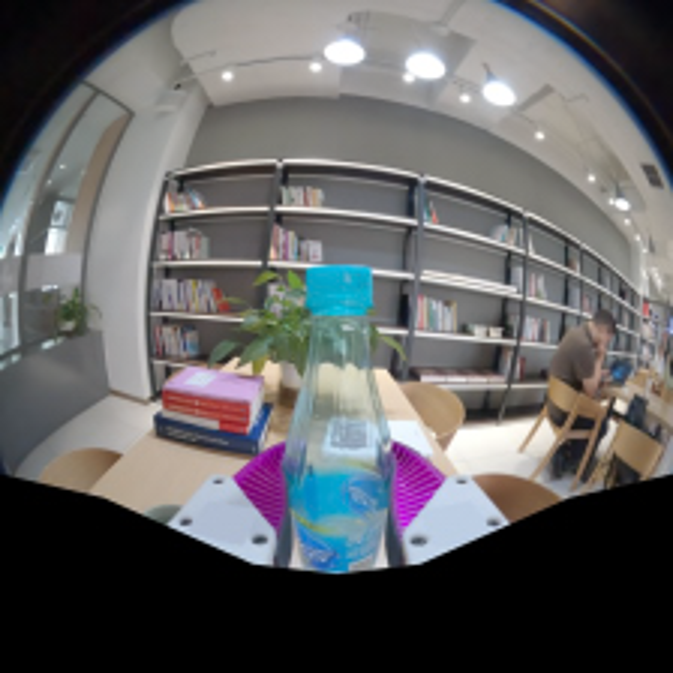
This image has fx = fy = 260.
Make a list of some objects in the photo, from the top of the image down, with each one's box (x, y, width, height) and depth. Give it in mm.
- green potted plant: [207, 270, 199, 121], 618 mm
- purple book: [162, 367, 102, 45], 511 mm
- wooden chair: [400, 382, 66, 69], 921 mm
- red book: [162, 394, 87, 27], 464 mm
- blue book: [153, 403, 120, 54], 452 mm
- wooden chair: [472, 475, 90, 48], 392 mm

